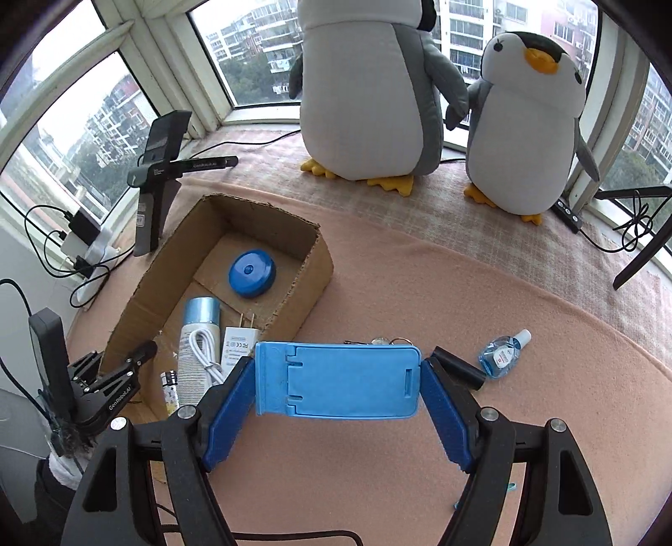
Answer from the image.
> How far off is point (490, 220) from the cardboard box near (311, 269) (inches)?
7.5 in
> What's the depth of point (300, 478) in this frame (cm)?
16.3 cm
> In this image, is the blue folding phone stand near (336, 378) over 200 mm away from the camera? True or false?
false
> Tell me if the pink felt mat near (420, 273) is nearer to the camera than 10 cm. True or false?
false
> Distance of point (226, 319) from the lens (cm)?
23.1 cm
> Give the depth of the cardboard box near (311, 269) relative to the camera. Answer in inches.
7.4 in
